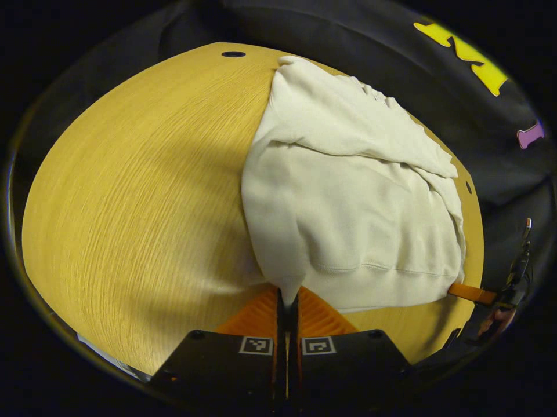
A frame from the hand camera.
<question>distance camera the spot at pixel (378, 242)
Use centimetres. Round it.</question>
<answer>Looking through the camera, the spot at pixel (378, 242) is about 16cm away.</answer>
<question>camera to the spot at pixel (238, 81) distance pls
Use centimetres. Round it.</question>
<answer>The spot at pixel (238, 81) is at a depth of 21cm.</answer>
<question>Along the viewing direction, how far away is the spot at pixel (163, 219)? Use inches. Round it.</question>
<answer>The estimated depth of the spot at pixel (163, 219) from the camera is 5in.</answer>
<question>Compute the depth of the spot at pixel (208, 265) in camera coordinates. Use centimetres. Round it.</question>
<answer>The depth of the spot at pixel (208, 265) is 13cm.</answer>
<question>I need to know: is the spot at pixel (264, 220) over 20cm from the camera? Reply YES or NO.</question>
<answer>NO</answer>
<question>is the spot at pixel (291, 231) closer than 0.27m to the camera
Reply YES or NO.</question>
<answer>YES</answer>
